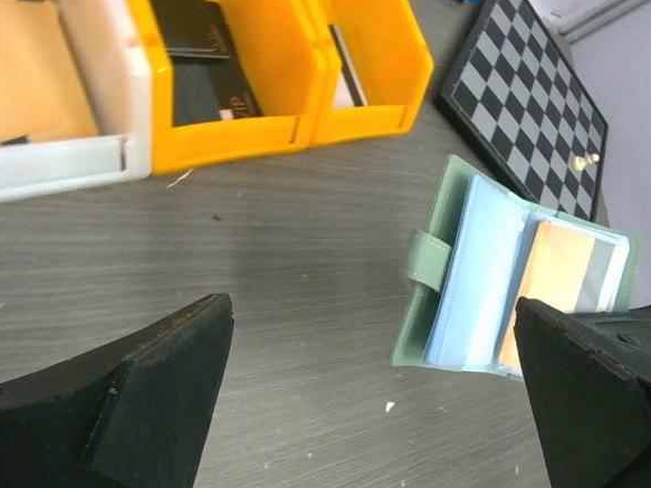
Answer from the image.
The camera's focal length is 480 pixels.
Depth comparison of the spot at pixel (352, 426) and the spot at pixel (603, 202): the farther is the spot at pixel (603, 202).
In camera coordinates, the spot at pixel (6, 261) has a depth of 27.5 centimetres.
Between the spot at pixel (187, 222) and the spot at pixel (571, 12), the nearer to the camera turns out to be the spot at pixel (187, 222).
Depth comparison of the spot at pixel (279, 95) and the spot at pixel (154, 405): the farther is the spot at pixel (279, 95).
